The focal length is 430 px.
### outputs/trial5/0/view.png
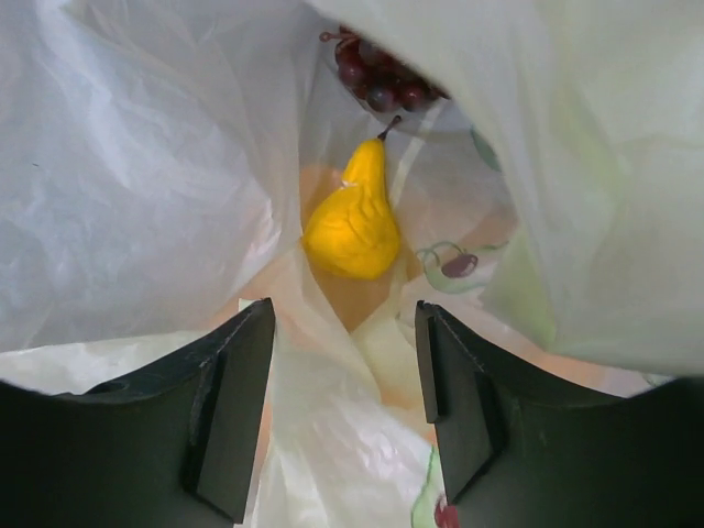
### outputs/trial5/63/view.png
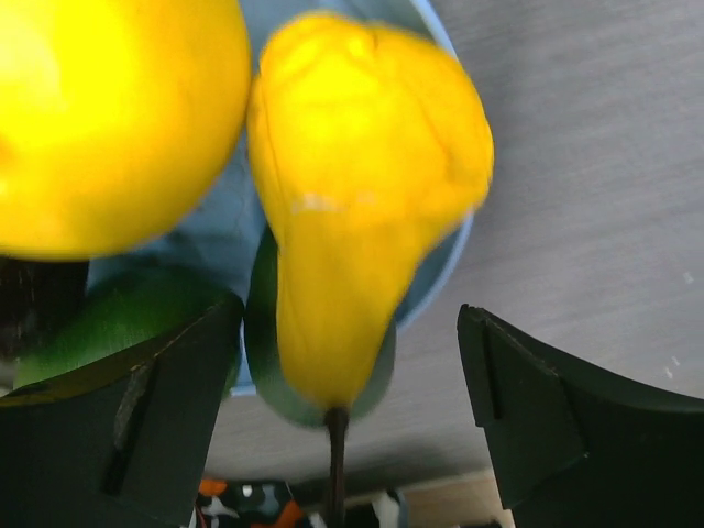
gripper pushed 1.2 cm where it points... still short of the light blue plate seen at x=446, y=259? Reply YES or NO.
YES
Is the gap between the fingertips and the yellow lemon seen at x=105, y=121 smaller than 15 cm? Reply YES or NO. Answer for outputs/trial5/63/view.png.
YES
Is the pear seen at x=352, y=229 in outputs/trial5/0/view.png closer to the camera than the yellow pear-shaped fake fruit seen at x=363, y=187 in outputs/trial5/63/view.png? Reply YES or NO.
NO
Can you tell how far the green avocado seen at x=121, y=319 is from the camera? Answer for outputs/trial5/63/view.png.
13.3 cm
